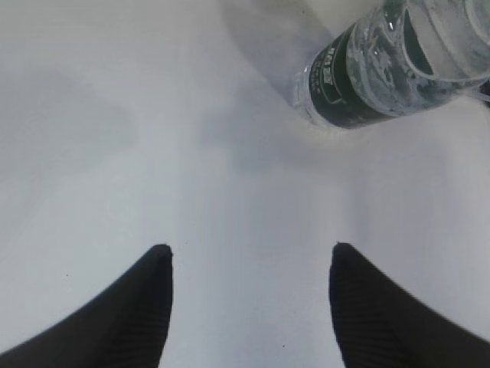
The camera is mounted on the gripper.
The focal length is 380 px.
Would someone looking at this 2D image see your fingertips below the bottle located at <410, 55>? yes
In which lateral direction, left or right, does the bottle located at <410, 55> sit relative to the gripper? right
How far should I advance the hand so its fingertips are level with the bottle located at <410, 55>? 0.069 m
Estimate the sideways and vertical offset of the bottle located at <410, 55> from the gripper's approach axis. 0.068 m to the right, 0.061 m up
